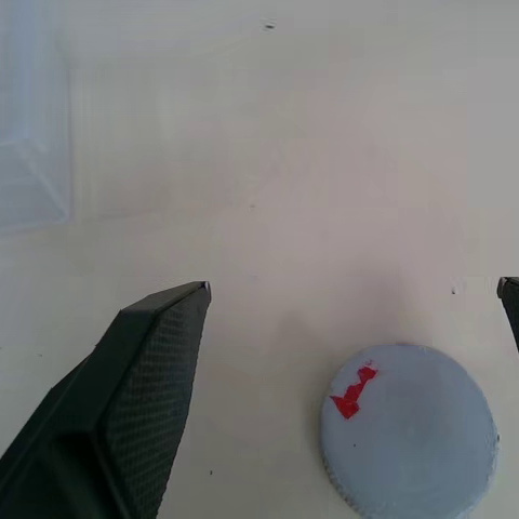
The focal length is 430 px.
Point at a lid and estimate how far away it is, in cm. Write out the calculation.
Pixel: (409, 441)
Edge pixels: (320, 431), (496, 431)
Size in pixels = 496 - 320 = 176 px
True size: about 4.6 cm
Depth = focal length * true size / size in pixels = 430 * 4.6 / 176 = 11.2 cm
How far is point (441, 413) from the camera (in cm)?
11.2
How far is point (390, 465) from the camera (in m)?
0.11
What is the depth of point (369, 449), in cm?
10.8
